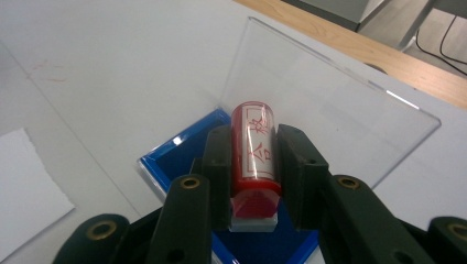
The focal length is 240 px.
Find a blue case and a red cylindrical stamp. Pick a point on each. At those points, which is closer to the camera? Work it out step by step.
Blue case: pixel (285, 245), depth ~ 15.3 cm
Red cylindrical stamp: pixel (254, 177), depth ~ 8.6 cm
Depths: 8.6 < 15.3
Answer: red cylindrical stamp
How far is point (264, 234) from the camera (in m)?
0.157
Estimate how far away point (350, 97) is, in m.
0.188
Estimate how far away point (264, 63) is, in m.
0.200
